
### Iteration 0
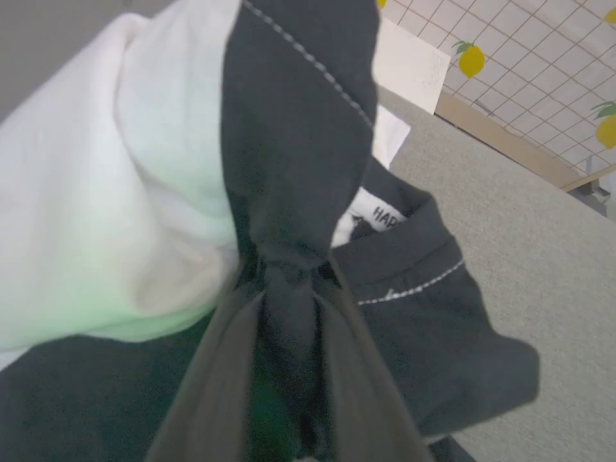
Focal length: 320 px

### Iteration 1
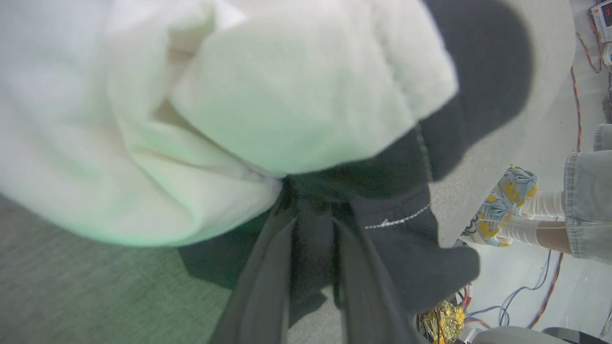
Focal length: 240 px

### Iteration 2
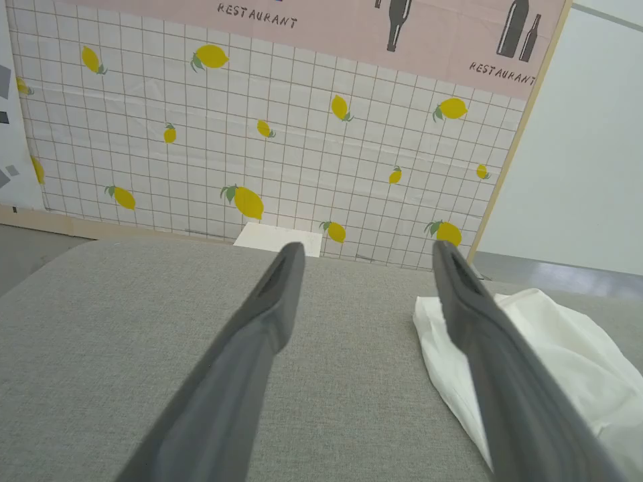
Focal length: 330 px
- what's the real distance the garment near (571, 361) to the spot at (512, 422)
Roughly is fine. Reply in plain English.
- Estimated: 30 cm.
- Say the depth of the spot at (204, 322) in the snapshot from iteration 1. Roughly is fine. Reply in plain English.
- Estimated at 9 cm.
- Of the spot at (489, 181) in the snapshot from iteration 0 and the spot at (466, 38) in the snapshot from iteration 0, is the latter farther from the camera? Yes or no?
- yes
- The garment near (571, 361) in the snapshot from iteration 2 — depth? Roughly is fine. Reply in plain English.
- The depth is 29 cm.
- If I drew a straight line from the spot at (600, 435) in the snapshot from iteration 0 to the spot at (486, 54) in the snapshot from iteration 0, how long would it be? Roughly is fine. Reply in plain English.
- Around 70 cm, point to point.
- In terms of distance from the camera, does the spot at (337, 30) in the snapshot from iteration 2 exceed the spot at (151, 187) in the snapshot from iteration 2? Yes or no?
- no
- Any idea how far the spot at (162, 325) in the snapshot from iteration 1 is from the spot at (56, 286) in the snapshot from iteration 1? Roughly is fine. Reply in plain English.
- Somewhere around 4 cm.
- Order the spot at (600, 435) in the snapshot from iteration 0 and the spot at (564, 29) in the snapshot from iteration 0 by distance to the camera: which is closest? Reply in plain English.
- The spot at (600, 435) in the snapshot from iteration 0, by the look of it.
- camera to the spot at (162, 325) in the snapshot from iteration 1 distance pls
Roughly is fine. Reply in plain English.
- 9 cm from the camera.
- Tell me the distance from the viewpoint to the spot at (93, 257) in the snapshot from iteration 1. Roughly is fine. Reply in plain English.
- That's 8 cm.
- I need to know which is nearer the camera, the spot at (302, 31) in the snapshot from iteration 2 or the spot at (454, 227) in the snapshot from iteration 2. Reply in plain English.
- The spot at (302, 31) in the snapshot from iteration 2 is nearer the lens.
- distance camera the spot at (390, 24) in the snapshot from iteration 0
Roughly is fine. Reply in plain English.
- 67 cm, roughly.
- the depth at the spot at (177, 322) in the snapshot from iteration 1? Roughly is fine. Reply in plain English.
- 9 cm.
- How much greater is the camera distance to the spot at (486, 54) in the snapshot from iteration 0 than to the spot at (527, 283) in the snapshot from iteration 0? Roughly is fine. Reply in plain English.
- by 43 cm
